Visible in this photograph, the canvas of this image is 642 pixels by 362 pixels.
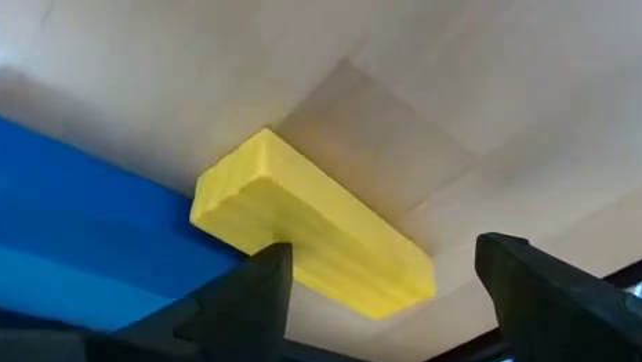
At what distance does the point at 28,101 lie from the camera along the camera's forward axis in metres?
0.094

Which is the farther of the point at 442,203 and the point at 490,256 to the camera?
the point at 442,203

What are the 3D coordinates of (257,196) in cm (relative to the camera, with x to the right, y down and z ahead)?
(-1.4, 0.3, 9.8)

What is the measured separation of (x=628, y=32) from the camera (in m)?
0.090

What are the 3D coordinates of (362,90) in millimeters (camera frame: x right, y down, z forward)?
(9, -20, 97)

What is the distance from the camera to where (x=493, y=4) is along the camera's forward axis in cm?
8.4

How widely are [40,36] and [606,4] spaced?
0.108m

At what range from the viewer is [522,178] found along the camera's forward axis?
0.124 metres

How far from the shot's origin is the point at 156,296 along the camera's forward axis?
0.117 metres

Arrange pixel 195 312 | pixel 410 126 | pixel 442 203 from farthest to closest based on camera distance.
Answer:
pixel 442 203, pixel 410 126, pixel 195 312

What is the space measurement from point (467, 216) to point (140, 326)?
0.334 ft

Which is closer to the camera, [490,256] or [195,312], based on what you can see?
[195,312]

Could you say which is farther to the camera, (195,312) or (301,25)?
(301,25)

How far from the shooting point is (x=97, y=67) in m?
0.089

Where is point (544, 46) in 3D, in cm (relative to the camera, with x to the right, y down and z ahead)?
(4.7, -2.8, 9.1)

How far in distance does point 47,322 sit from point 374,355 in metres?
0.139

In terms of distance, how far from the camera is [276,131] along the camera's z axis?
104 millimetres

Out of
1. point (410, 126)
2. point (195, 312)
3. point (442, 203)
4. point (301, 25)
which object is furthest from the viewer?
point (442, 203)

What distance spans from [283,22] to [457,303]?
5.40 inches

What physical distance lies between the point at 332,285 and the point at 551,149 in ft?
0.225

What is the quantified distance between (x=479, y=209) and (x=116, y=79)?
4.03 inches

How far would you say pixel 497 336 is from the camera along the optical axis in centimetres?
19.2

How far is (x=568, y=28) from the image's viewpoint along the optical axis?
88mm
